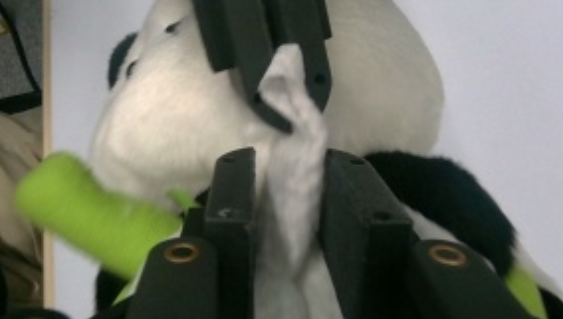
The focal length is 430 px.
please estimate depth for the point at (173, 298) 54 mm.
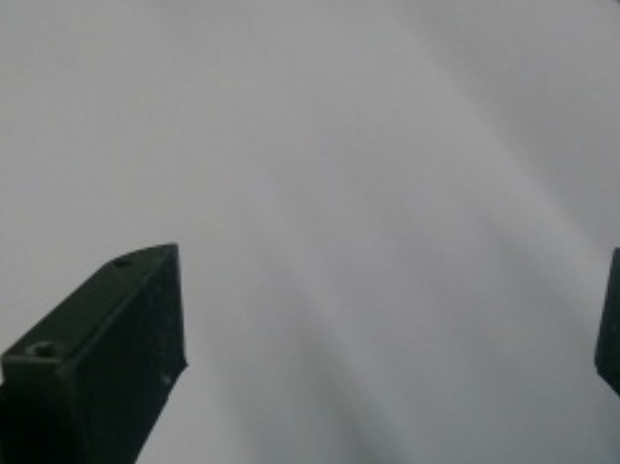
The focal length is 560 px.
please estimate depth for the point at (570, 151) 206 mm.
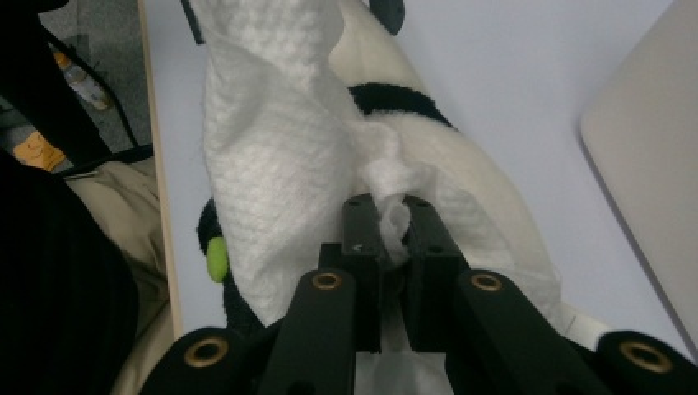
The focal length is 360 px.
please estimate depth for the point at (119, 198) 368 mm.
